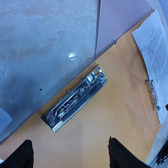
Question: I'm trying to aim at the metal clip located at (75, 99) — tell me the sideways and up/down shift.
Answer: The offset is 0.7 cm right and 0.7 cm up.

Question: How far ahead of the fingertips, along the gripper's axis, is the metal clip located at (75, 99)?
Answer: 5.9 cm or so.

